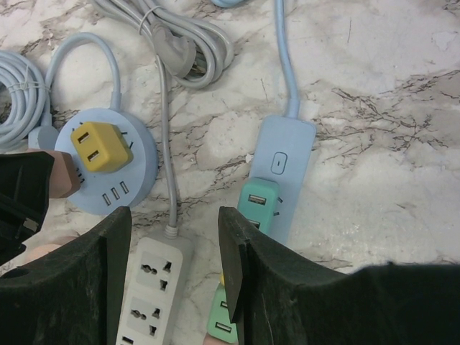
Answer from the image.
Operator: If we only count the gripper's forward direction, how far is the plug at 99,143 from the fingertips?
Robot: Close to 10.6 centimeters.
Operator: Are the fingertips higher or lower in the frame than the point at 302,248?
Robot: The fingertips are higher in the frame.
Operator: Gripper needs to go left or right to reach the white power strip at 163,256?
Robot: Pretty sure it's left.
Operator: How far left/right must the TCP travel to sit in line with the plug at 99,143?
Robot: Approximately 6.8 centimeters to the left.
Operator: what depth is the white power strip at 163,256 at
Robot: That's 29.5 centimeters.
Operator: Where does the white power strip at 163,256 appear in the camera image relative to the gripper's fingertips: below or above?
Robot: The white power strip at 163,256 appears below the gripper's fingertips in the camera image.
